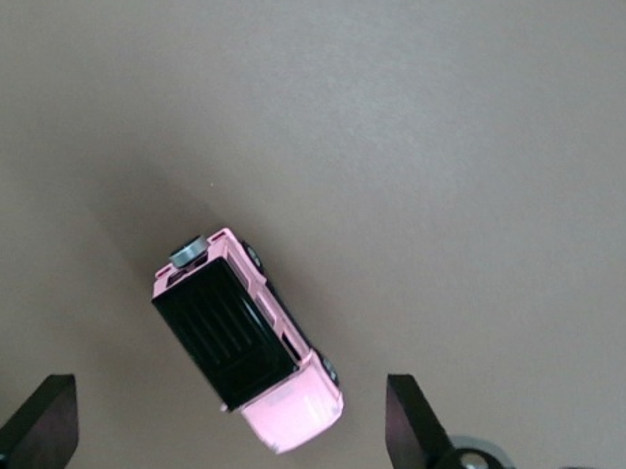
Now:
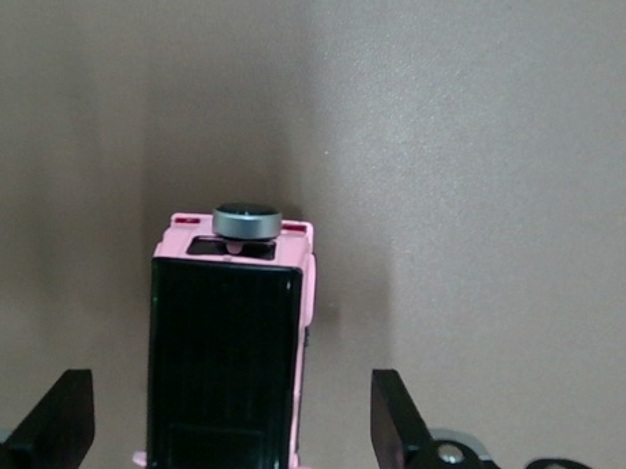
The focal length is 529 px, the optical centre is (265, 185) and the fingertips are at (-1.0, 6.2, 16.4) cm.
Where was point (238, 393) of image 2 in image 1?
[238, 334]
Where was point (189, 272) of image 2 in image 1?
[172, 294]
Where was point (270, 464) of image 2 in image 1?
[280, 357]
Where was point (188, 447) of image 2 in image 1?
[235, 379]
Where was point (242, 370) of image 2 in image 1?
[231, 322]
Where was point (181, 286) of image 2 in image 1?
[173, 303]
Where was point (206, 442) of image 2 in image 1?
[242, 370]
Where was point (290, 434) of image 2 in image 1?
[287, 335]
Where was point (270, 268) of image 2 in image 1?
[207, 264]
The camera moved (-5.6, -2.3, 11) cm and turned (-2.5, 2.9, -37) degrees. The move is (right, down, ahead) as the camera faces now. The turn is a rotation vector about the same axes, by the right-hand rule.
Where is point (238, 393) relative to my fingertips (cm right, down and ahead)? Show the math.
In image 1: (238, 334)
Lens distortion: small
With the camera's turn undone = (238, 334) rotated by (2.5, -2.9, 37) degrees = (136, 258)
Parallax in y = 258 - 393 = -135 px
Pixels from centre = 258 - 185 = 73 px
Depth = (focal length * move down - pixels from centre * move ahead) / parallax = (529 * (-2.3) - 73 * 11) / (-135) = (-1216.7 - 803) / (-135) = -2019.7 / (-135) = 15.0 cm
Right of the camera = (x - centre x) * depth / focal length = (238 - 265) * 15.0 / 529 = -0.8 cm
Down from the camera = (y - centre y) * depth / focal length = (393 - 185) * 15.0 / 529 = 5.9 cm
From the fingertips = (right, down, depth) - fingertips = (-0.8, 5.9, 15.0) - (-1.0, 6.2, 16.4) = (0.2, -0.3, -1.4) cm
Between the fingers? yes
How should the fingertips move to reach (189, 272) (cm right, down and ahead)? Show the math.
In image 1: (172, 294)
Lens distortion: small
With the camera's turn undone = (172, 294) rotated by (2.5, -2.9, 37) degrees = (106, 186)
Parallax in y = 186 - 272 = -86 px
Pixels from centre = 186 - 185 = 1 px
Depth = (focal length * move down - pixels from centre * move ahead) / parallax = (529 * (-2.3) - 1 * 11) / (-86) = (-1216.7 - 11) / (-86) = -1227.7 / (-86) = 14.3 cm
Right of the camera = (x - centre x) * depth / focal length = (189 - 265) * 14.3 / 529 = -2.1 cm
Down from the camera = (y - centre y) * depth / focal length = (272 - 185) * 14.3 / 529 = 2.4 cm
From the fingertips = (right, down, depth) - fingertips = (-2.1, 2.4, 14.3) - (-1.0, 6.2, 16.4) = (-1.1, -3.8, -2.1) cm
Between the fingers? no
